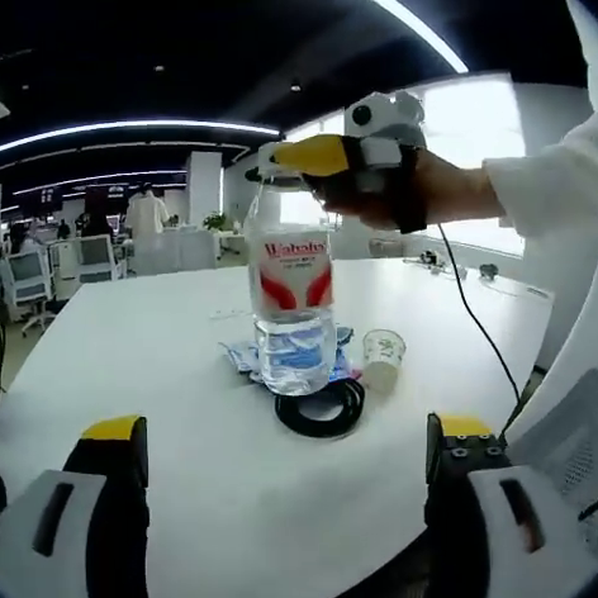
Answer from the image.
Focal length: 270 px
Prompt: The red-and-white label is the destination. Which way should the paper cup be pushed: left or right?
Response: left

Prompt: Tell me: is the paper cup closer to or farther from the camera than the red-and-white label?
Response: farther

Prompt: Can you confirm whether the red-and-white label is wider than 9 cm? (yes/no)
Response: no

